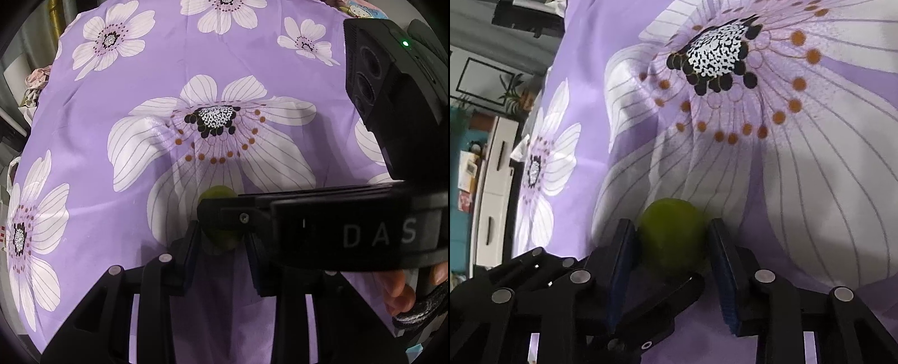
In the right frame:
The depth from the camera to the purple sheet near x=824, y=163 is 9.6 centimetres.
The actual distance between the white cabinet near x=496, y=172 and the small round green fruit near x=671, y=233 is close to 207.2 centimetres.
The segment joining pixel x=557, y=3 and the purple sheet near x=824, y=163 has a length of 70.9 centimetres.
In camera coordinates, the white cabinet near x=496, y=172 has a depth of 170.3 centimetres.
